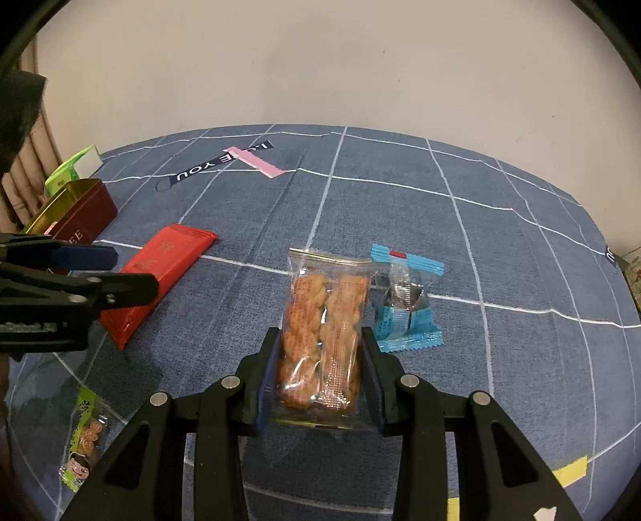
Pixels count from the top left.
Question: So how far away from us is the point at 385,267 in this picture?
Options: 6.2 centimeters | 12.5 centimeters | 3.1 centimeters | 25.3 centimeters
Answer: 12.5 centimeters

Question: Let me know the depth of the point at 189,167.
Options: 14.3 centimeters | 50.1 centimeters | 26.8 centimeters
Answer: 26.8 centimeters

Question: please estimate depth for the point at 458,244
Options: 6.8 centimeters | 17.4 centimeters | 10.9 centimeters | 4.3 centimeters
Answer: 17.4 centimeters

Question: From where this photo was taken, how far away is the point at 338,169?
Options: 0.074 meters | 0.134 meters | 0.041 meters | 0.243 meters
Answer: 0.243 meters

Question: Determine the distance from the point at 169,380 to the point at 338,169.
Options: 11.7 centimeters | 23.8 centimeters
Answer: 23.8 centimeters

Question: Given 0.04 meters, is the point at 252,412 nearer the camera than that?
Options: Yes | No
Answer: No

